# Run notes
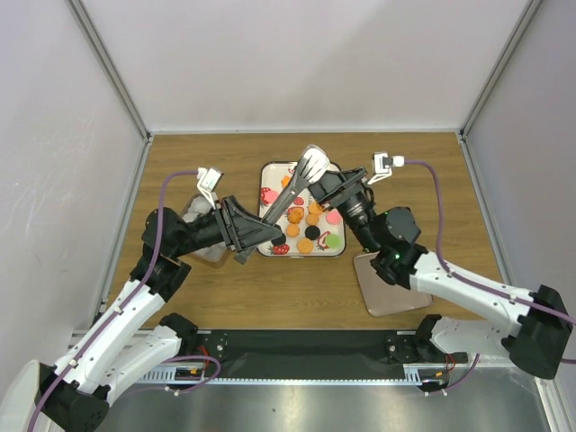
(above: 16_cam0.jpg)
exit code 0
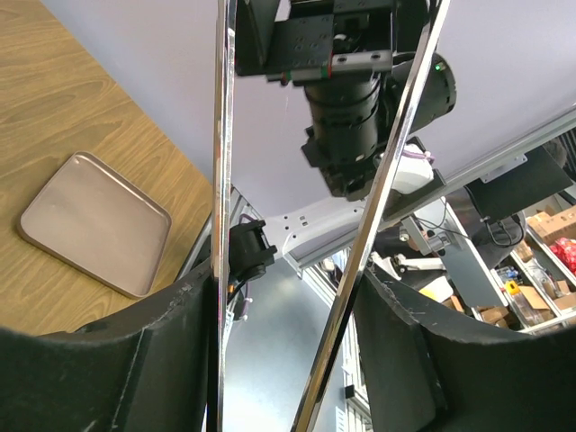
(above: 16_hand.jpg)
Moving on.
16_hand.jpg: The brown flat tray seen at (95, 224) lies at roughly fifty centimetres from the camera.
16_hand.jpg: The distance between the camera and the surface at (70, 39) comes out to sixty-six centimetres.
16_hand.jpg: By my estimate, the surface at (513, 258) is three hundred seventy-two centimetres from the camera.
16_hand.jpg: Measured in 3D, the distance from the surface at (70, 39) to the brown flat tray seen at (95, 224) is forty-one centimetres.
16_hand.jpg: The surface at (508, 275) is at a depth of three hundred seventy-one centimetres.
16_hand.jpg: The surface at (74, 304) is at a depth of forty-two centimetres.
